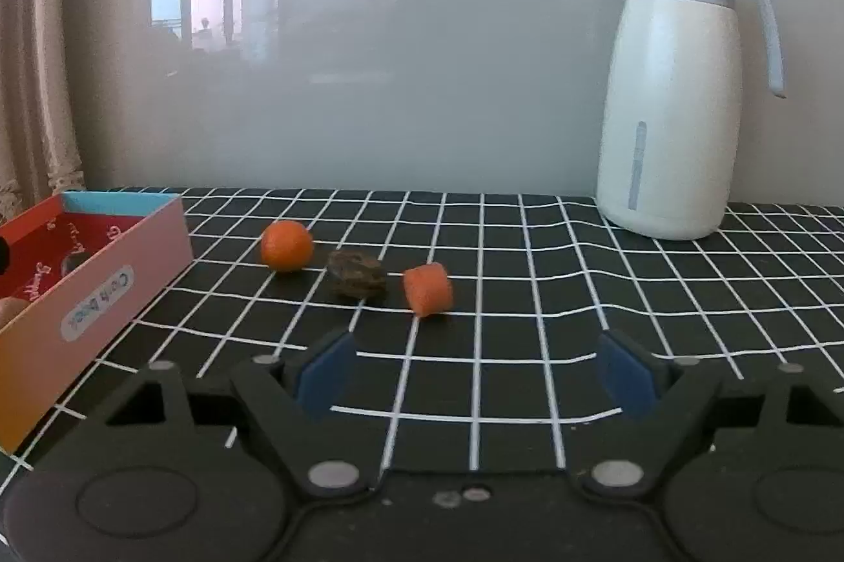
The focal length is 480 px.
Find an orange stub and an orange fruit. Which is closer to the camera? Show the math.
Orange stub: pixel (425, 284), depth ≈ 28.8 cm
Orange fruit: pixel (285, 246), depth ≈ 32.5 cm
Comparison: 28.8 < 32.5
Closer: orange stub
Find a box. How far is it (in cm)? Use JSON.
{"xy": [134, 235], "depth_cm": 26.3}
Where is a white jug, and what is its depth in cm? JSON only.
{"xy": [676, 69], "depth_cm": 35.3}
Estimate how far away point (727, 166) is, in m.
0.386
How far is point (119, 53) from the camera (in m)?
0.479
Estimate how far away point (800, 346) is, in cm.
26.1
